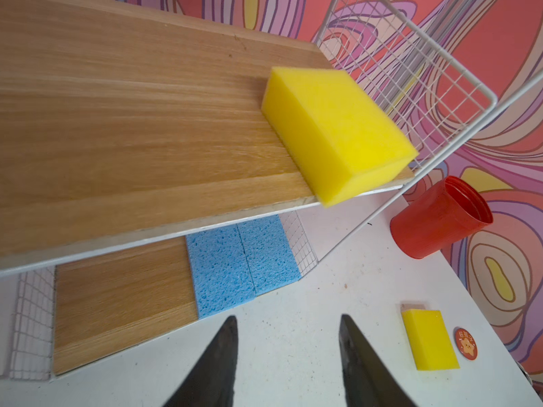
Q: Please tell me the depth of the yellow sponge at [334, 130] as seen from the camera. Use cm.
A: ~12.8 centimetres
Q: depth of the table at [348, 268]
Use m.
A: ~0.424 metres
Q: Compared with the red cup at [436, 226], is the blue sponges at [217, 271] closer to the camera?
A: Yep
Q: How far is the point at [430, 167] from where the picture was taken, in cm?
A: ~17.2 centimetres
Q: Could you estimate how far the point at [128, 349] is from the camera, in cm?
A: ~27.4 centimetres
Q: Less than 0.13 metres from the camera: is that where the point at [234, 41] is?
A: Nope
